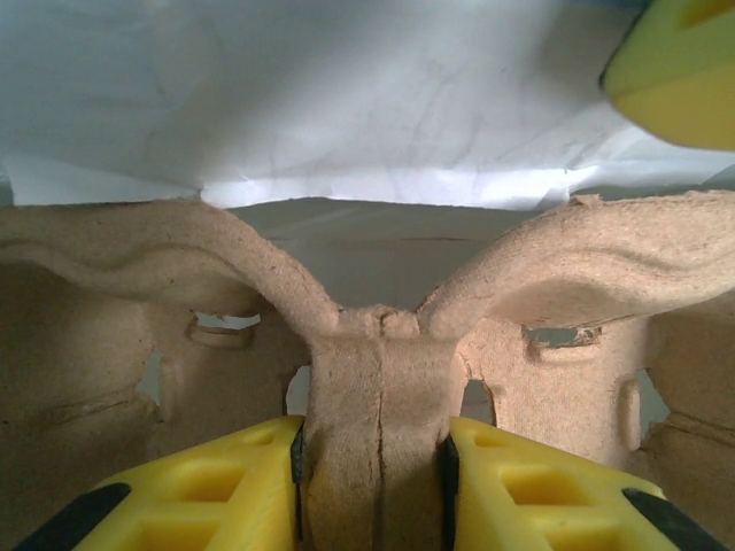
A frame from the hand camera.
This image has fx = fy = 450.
Q1. Check whether the surface at (719, 354) lies at a greater depth than the brown pulp cup carrier at pixel (379, 380). Reply YES or NO.
A1. YES.

Q2. how far between the surface at (719, 354) and the surface at (693, 382)
No need to be exact.
A2. Approx. 1 cm.

Q3. Quick one: depth of the surface at (82, 491)? No need to be exact.
A3. Approx. 11 cm.

Q4. From this vantage point, how far off is the surface at (203, 242)? No need to be exact.
A4. Approx. 7 cm.

Q5. Figure out whether the surface at (693, 382) or the surface at (134, 241) is nearer the camera.
A5. The surface at (134, 241).

